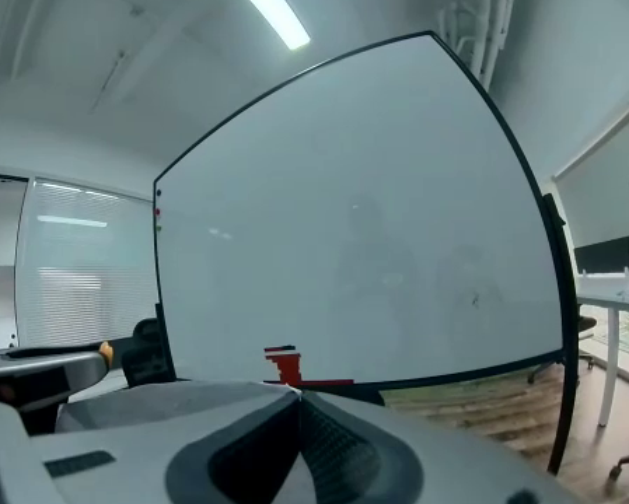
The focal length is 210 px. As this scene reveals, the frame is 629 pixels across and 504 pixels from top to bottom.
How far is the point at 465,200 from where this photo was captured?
0.387 m

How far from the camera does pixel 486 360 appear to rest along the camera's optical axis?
0.322 meters

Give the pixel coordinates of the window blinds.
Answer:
(81,301)

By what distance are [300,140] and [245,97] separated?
2662 millimetres

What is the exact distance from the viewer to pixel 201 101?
2222mm

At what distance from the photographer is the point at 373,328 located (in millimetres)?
416

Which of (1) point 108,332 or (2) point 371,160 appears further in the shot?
(1) point 108,332

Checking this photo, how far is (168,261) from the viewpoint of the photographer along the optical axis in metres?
0.709

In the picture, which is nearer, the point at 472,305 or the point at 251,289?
the point at 472,305

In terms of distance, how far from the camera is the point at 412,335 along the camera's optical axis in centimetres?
38.6

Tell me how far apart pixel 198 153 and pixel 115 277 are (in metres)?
1.584

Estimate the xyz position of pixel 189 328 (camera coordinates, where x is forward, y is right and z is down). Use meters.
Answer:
(0.624, -0.432, 0.254)

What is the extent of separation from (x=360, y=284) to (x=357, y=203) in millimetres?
179

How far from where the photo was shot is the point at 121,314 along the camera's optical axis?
135.1cm

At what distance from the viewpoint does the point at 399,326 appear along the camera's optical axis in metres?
0.398

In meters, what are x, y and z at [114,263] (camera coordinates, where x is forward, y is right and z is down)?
(1.431, -1.776, 0.036)

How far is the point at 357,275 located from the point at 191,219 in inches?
23.57

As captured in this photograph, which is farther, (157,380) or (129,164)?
(129,164)
